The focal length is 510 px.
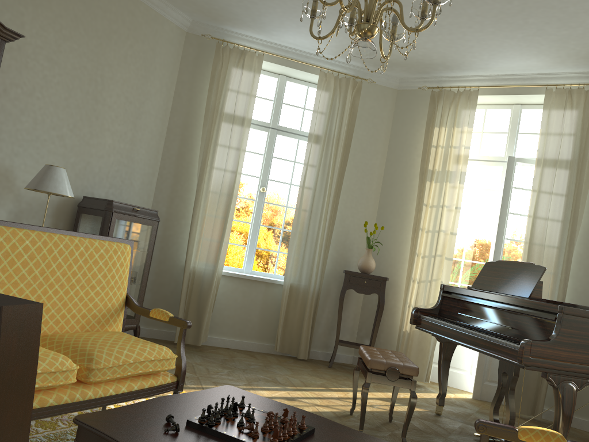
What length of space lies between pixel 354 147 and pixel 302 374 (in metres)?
2.80

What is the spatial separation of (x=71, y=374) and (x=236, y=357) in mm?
3359

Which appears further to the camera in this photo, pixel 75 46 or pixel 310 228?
pixel 310 228

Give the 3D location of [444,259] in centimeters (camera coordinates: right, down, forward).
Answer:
(169, 44, 573)

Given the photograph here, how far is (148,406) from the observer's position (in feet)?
6.48

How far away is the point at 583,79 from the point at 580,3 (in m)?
1.45

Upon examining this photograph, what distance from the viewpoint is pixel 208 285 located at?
18.3 feet

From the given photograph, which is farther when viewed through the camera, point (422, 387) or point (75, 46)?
point (422, 387)

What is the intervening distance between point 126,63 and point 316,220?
2663 millimetres

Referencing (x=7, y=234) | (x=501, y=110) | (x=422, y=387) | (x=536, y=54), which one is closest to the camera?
(x=7, y=234)

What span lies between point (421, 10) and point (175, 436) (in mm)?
2105

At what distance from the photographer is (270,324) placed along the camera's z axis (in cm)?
602

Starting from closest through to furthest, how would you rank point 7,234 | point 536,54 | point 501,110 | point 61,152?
1. point 7,234
2. point 61,152
3. point 536,54
4. point 501,110

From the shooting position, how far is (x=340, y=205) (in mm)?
6277

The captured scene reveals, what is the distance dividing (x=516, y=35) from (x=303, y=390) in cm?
387

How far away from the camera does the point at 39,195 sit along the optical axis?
15.0ft

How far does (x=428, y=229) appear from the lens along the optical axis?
5.83 meters

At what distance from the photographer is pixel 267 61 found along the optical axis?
20.0 ft

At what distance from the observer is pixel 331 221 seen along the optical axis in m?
6.11

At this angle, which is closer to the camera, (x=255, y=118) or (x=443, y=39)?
(x=443, y=39)

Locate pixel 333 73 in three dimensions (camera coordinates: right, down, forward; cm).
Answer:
(48, -182, 630)

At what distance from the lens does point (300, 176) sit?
649 centimetres

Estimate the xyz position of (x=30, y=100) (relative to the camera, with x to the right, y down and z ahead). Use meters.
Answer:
(-2.29, -1.04, 4.41)
